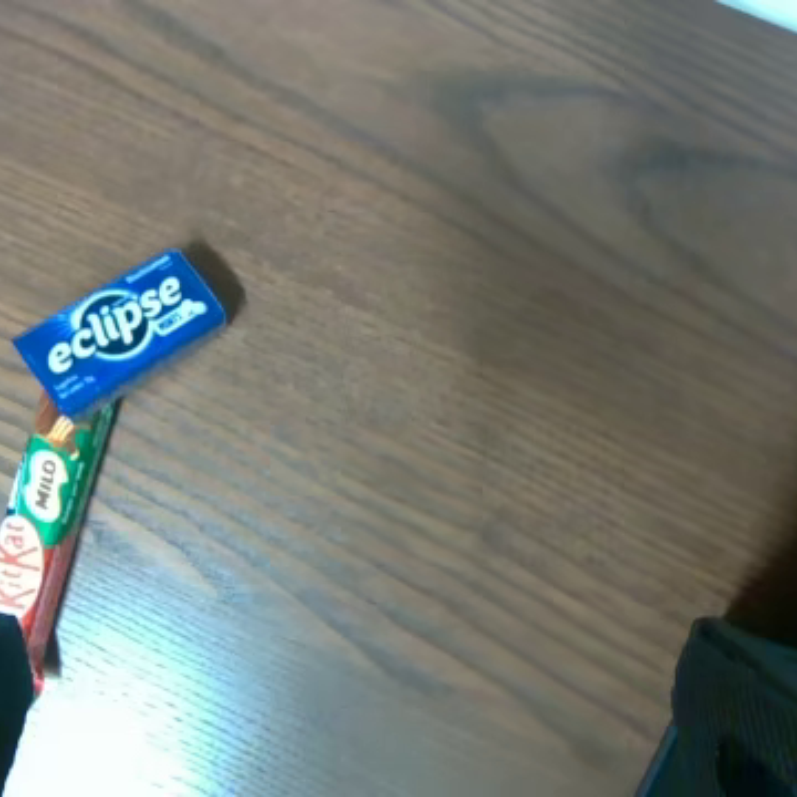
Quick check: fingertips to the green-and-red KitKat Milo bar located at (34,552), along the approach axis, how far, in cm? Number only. 16.2
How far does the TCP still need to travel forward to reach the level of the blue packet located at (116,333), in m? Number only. 0.199
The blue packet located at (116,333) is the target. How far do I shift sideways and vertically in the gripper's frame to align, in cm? 9.2 left, 3.1 down
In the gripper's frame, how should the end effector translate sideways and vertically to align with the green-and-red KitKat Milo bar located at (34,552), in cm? 12.6 left, 11.1 down
